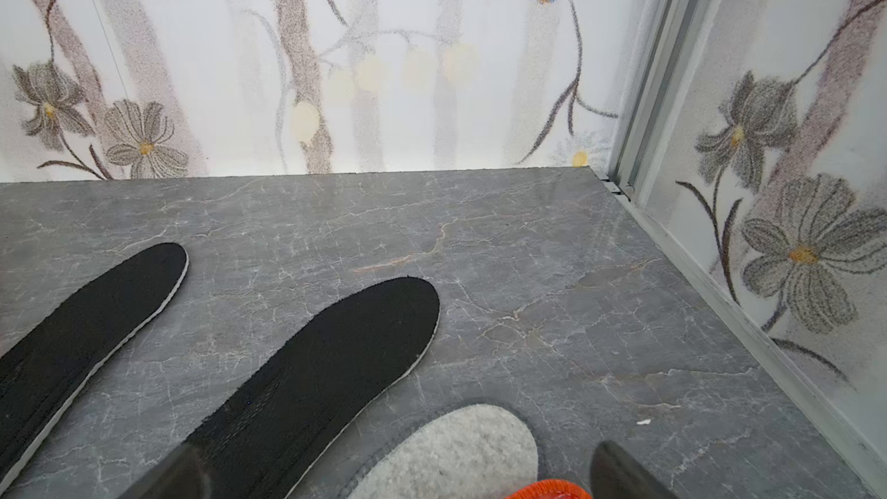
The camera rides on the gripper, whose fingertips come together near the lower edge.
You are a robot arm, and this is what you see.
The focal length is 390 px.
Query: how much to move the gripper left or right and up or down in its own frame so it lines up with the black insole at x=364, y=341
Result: It's 18 millimeters left and 81 millimeters down.
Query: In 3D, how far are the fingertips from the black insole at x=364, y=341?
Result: It's 168 millimeters.
